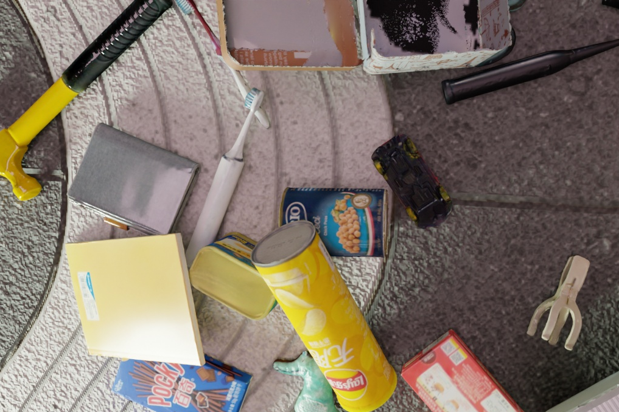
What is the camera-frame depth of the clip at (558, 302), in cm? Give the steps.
Opposite edges: (584, 258), (548, 342)
Real size across the view ≈ 9.6 cm
Apparent size = √((584 - 548)² + (342 - 258)²) = 91 px
Focal length ≈ 560 px
Distance = focal length · real size / apparent size = 560 · 9.6 / 91 = 59.1 cm
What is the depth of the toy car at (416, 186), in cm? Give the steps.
Opposite edges: (385, 141), (440, 222)
Real size across the view ≈ 10.6 cm
Apparent size = √((440 - 385)² + (222 - 141)²) = 98 px
Distance = focal length · real size / apparent size = 560 · 10.6 / 98 = 60.6 cm
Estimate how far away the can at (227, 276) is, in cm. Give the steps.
Opposite edges: (194, 259), (276, 304)
Real size across the view ≈ 10.4 cm
Apparent size = √((276 - 194)² + (304 - 259)²) = 94 px
Distance = focal length · real size / apparent size = 560 · 10.4 / 94 = 62.0 cm
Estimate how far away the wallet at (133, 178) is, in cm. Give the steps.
Opposite edges: (82, 160), (184, 203)
Real size across the view ≈ 12.9 cm
Apparent size = √((184 - 82)² + (203 - 160)²) = 111 px
Distance = focal length · real size / apparent size = 560 · 12.9 / 111 = 65.1 cm
